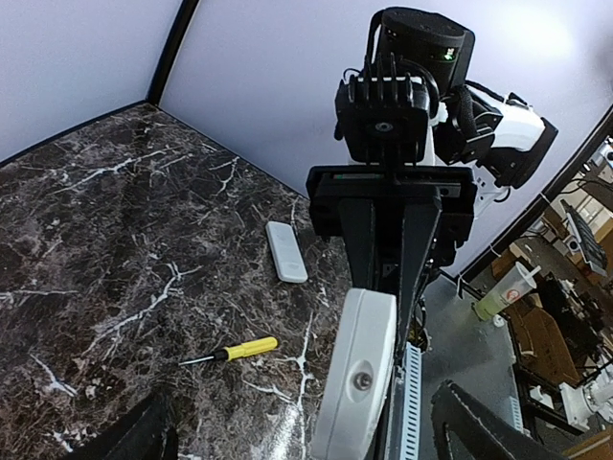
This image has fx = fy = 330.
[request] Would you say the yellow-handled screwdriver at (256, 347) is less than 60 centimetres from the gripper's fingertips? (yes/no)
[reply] Yes.
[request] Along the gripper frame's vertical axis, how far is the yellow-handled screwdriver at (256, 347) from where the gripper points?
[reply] Down 22.7 centimetres.
